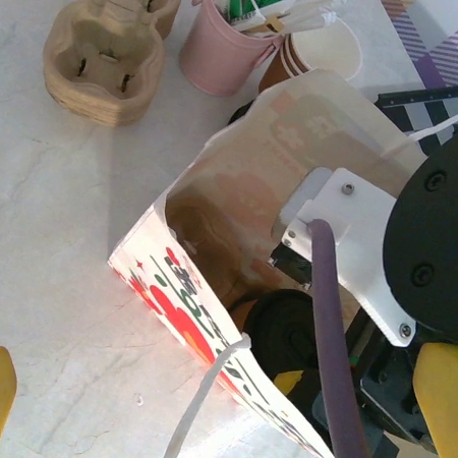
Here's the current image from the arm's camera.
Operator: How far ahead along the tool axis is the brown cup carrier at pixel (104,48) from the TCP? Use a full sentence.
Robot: Along the gripper's pointing direction, the brown cup carrier at pixel (104,48) lies ahead of the fingertips by 37.9 cm.
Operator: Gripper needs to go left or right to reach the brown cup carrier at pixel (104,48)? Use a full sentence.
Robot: Relative to the gripper, the brown cup carrier at pixel (104,48) is on the left.
